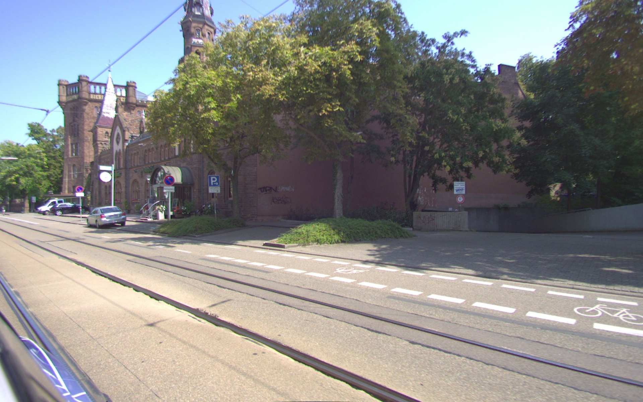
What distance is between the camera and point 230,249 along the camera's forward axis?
11908 millimetres

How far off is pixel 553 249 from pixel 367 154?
13644mm

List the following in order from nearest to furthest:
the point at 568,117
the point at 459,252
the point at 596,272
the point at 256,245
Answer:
1. the point at 596,272
2. the point at 459,252
3. the point at 256,245
4. the point at 568,117

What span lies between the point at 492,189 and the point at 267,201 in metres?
22.3

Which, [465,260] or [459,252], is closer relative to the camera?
[465,260]

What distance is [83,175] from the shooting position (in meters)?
58.8

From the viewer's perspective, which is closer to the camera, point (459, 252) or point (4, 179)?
point (459, 252)

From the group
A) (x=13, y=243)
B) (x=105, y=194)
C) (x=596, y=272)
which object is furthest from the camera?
(x=105, y=194)

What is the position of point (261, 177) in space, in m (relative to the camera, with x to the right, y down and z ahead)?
(-4.01, -1.61, 24.38)

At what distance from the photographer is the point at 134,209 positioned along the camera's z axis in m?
36.2

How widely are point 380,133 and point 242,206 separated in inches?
509

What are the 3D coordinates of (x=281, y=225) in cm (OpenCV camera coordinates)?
(-232, 165, 2184)

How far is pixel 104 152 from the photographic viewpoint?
1786 inches

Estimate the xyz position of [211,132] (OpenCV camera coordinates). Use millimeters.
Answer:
(-5414, -3379, 17171)

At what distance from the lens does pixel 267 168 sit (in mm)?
24541

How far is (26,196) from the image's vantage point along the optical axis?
7987cm

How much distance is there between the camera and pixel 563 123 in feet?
61.4

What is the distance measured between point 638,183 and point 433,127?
483 inches

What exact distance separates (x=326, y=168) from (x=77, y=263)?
1927 cm

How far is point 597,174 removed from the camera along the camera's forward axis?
19.3 meters

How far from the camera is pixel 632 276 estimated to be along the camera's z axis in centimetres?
656

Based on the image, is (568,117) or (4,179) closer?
(568,117)

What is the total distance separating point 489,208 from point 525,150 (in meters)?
13.5
